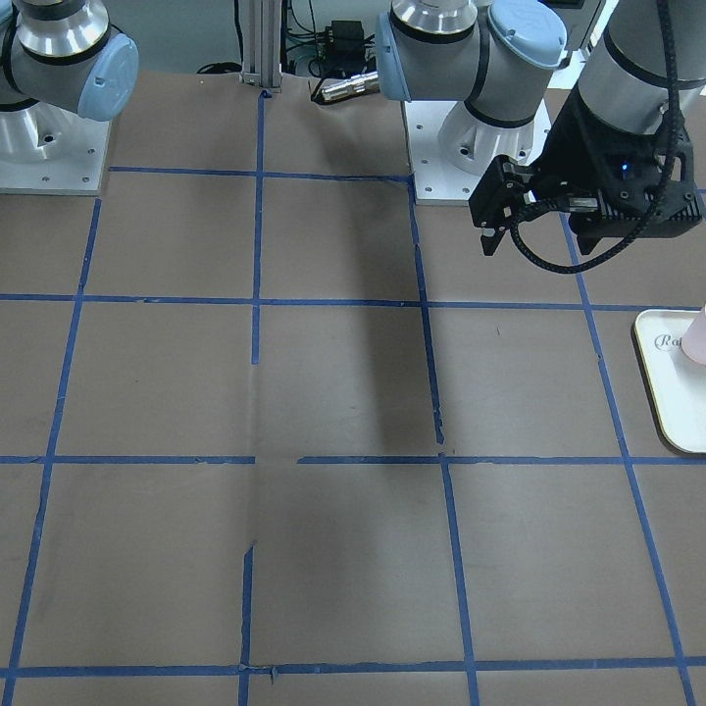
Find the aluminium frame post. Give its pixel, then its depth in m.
(262, 20), 1.090 m
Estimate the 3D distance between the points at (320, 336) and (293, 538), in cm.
28.1
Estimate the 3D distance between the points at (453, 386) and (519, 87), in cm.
43.5
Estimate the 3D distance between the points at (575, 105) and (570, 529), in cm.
53.7
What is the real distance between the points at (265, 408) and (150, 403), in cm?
14.9
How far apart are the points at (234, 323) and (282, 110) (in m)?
0.432
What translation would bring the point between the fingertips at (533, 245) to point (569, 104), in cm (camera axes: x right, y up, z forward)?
-2.2, 7.6, -14.2
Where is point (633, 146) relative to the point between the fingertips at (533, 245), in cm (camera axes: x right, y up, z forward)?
1.7, 4.2, -15.7
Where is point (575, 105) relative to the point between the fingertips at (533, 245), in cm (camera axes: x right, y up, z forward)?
-2.0, 7.4, -14.7
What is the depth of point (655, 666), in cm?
75.4
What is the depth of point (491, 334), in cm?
96.0
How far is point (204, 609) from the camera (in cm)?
76.5
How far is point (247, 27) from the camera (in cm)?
110.4
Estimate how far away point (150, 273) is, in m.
0.987
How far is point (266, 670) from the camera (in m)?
0.736
